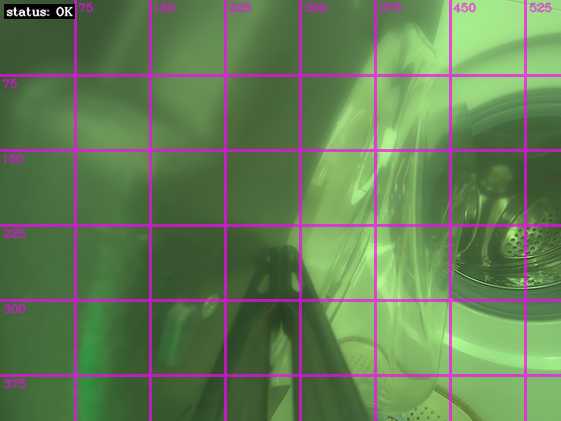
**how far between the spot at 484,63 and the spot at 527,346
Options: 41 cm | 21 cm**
41 cm

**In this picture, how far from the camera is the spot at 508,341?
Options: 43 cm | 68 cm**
43 cm

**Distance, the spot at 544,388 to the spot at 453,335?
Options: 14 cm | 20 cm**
14 cm

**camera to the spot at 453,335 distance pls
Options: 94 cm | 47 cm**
47 cm

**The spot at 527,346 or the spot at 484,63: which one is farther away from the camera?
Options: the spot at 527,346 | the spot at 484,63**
the spot at 527,346

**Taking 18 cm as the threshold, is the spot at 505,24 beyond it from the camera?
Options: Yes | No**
Yes

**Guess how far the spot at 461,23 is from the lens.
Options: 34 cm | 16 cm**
34 cm

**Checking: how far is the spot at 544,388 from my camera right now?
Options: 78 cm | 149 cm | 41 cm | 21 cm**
41 cm

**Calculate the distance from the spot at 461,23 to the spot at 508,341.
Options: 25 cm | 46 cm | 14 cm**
46 cm

